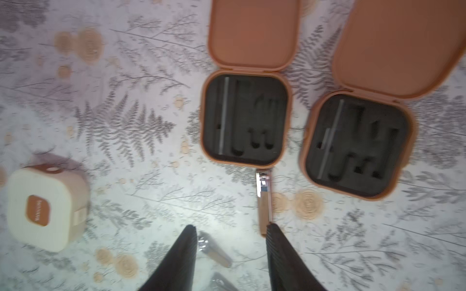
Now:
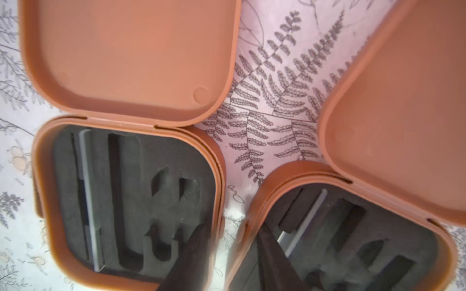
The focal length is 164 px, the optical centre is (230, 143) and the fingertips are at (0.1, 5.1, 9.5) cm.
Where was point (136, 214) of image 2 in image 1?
[244, 121]
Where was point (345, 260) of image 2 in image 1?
[363, 139]
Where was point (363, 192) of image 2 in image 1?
[360, 94]
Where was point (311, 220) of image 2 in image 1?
[338, 118]
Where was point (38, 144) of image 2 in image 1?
[207, 84]
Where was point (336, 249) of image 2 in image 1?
[355, 133]
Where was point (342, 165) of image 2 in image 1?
[347, 84]
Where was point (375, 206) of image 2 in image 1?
[367, 102]
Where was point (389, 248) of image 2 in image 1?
[382, 124]
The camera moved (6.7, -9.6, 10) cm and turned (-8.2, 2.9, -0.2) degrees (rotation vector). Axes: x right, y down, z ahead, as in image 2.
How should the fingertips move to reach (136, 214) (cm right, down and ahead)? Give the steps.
In image 1: (244, 121)
Lens distortion: small
With the camera's turn undone = (244, 121) rotated by (8.2, -2.9, 0.2) degrees = (236, 97)
Parallax in y = 97 − 214 = -117 px
Pixels from centre = 97 − 143 = -46 px
Depth = (focal length × move down − pixels from centre × move ahead) ÷ parallax = (164 × (-9.6) − (-46) × 10) ÷ (-117) = (-1574.4 − (-460)) ÷ (-117) = -1114.4 ÷ (-117) = 9.5 cm
Right of the camera ≈ -5.4 cm
Down from the camera ≈ 3.8 cm
Offset = (right, down, depth) − fingertips = (-5.4, 3.8, 9.5) − (0.1, 5.1, 9.5) = (-5.5, -1.3, 0.0) cm
Between the fingers? no
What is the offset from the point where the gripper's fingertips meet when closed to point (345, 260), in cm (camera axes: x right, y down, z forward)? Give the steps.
In image 1: (363, 139)
Lens distortion: small
With the camera's turn undone = (363, 139) rotated by (8.2, -2.9, 0.2) degrees = (351, 116)
Parallax in y = 116 − 260 = -144 px
Pixels from centre = 116 − 143 = -27 px
Depth = (focal length × move down − pixels from centre × move ahead) ÷ parallax = (164 × (-9.6) − (-27) × 10) ÷ (-144) = (-1574.4 − (-270)) ÷ (-144) = -1304.4 ÷ (-144) = 9.1 cm
Right of the camera ≈ 6.4 cm
Down from the camera ≈ 6.0 cm
Offset = (right, down, depth) − fingertips = (6.4, 6.0, 9.1) − (0.1, 5.1, 9.5) = (6.3, 0.9, -0.4) cm
Between the fingers? no
